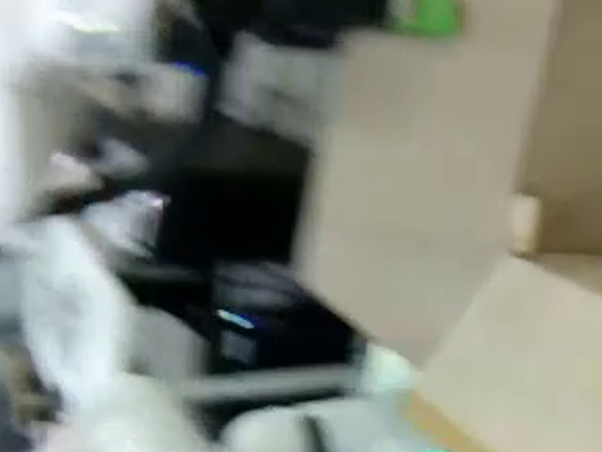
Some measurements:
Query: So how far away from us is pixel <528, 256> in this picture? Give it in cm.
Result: ~44.0 cm
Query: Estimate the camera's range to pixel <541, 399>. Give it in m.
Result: ~0.374 m
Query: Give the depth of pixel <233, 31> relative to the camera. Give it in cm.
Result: ~42.4 cm
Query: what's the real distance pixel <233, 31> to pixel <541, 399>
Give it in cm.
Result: ~26.6 cm
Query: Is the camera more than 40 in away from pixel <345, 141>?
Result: Nope
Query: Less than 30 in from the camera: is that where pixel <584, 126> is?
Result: Yep
